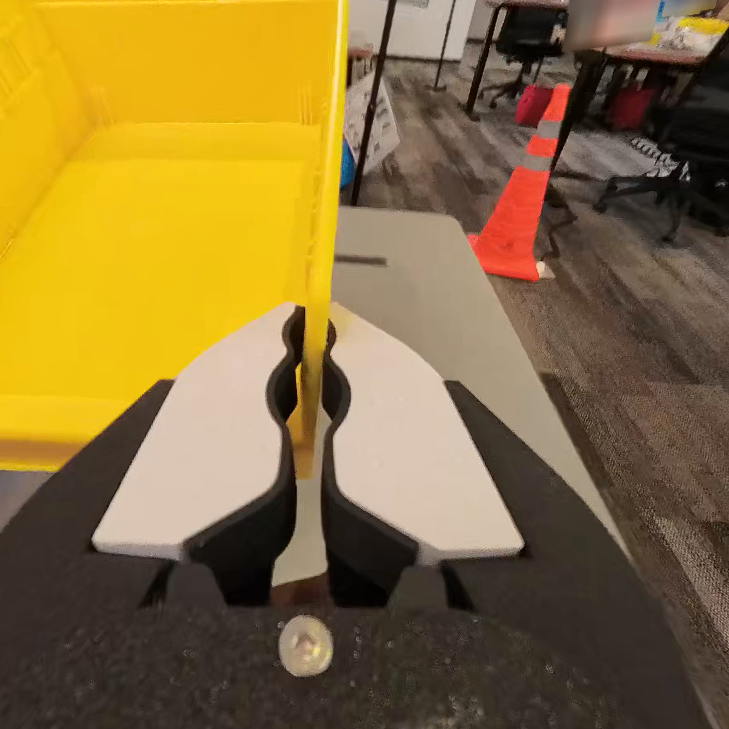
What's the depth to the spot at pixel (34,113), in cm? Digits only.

25.3

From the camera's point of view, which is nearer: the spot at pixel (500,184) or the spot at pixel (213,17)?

spot at pixel (213,17)

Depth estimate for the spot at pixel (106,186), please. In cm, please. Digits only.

26.9

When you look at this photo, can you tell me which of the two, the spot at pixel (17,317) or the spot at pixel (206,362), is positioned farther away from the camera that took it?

spot at pixel (17,317)

